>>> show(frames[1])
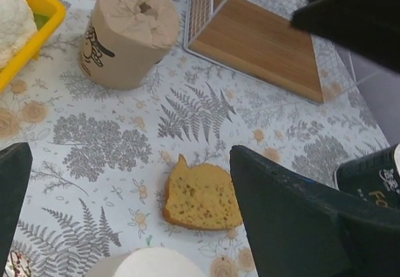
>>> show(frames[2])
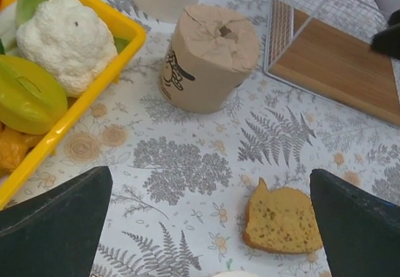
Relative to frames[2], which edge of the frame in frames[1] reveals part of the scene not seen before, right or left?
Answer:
right
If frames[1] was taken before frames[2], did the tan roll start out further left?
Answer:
yes
